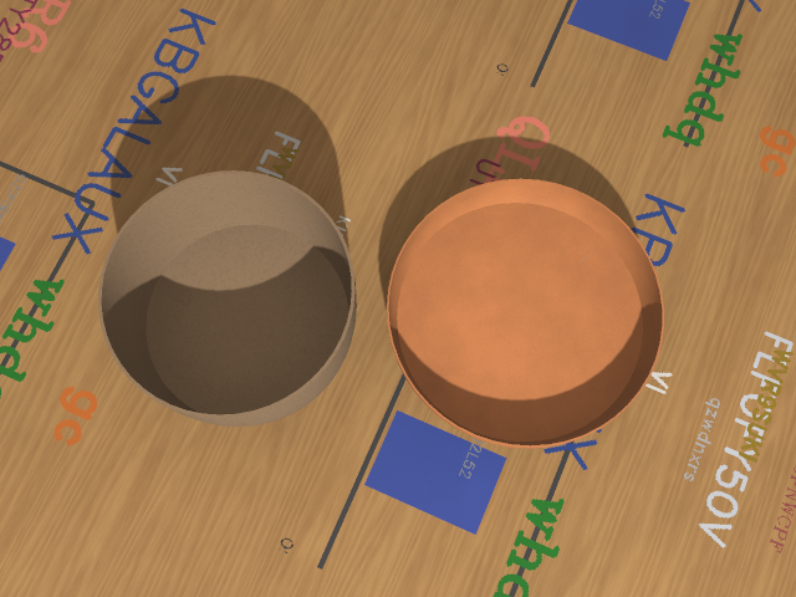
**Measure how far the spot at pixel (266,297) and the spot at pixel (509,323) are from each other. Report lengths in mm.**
134

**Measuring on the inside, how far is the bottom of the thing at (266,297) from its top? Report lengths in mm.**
63

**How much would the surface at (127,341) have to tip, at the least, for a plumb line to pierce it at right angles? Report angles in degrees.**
86

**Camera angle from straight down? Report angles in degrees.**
15

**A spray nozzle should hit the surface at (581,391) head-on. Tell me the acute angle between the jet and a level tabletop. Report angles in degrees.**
90

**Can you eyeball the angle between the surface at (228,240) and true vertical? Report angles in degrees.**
90

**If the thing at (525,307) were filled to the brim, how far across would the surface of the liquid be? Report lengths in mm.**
142

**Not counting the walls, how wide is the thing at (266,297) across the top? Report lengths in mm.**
120

